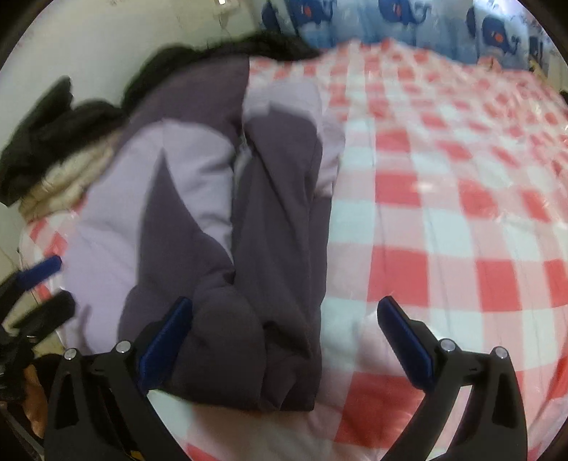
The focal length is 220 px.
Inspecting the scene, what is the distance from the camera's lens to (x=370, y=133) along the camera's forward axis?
325 mm

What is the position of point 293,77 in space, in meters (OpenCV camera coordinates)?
(0.032, -0.513, 0.615)

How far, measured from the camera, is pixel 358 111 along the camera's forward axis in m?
0.396

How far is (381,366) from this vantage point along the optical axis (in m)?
0.125

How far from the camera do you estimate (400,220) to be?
0.676 feet

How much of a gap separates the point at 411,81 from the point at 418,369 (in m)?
0.735

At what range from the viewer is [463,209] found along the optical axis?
0.632 ft

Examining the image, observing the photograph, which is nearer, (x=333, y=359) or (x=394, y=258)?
(x=333, y=359)

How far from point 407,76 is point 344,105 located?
0.313 metres

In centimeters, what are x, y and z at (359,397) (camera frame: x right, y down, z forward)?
(5.2, 11.4, 11.4)

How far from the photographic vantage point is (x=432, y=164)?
24.6 cm

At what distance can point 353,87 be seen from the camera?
0.517m

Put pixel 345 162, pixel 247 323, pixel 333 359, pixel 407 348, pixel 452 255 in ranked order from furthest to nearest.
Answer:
pixel 345 162, pixel 452 255, pixel 333 359, pixel 247 323, pixel 407 348

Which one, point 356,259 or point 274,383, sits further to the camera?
point 356,259

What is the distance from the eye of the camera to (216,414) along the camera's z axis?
12.0cm

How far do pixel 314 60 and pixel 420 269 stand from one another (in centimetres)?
87.1

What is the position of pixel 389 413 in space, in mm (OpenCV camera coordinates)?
(73, 124, 99)

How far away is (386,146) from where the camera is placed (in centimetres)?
29.2

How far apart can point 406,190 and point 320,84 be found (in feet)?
1.687

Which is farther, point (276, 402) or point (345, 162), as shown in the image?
point (345, 162)

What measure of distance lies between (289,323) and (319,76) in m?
0.724

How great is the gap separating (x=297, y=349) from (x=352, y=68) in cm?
77.2

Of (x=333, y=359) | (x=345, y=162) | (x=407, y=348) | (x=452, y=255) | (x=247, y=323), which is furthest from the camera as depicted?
(x=345, y=162)
